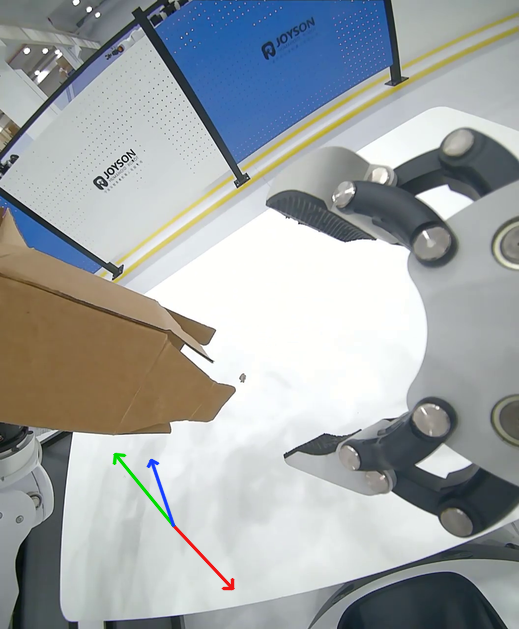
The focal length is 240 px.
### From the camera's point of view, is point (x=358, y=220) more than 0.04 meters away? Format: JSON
{"answer": true}

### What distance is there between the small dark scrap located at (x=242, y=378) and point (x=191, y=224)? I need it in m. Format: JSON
{"answer_m": 1.987}

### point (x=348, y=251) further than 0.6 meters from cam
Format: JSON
{"answer": false}

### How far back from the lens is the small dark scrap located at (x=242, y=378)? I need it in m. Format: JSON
{"answer_m": 0.372}

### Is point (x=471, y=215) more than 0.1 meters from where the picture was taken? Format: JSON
{"answer": false}

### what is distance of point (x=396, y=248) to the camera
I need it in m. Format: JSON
{"answer_m": 0.347}

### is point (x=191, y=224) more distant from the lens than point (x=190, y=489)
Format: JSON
{"answer": true}

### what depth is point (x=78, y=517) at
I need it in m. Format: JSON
{"answer_m": 0.393}

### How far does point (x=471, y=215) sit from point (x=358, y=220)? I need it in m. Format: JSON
{"answer_m": 0.034}

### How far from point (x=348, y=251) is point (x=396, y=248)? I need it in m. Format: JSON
{"answer_m": 0.069}

